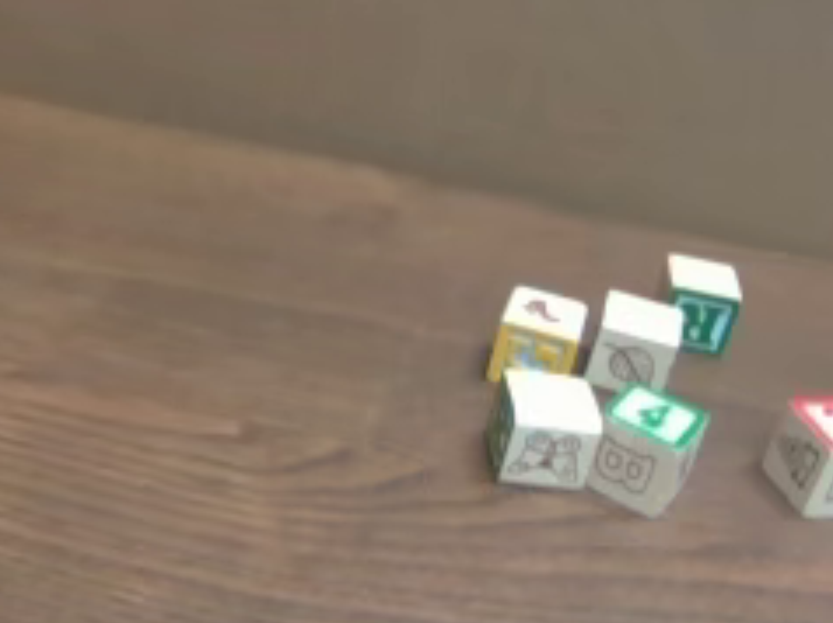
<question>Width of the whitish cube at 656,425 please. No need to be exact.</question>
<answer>3 cm</answer>
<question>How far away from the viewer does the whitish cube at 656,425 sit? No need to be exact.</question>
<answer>39 cm</answer>
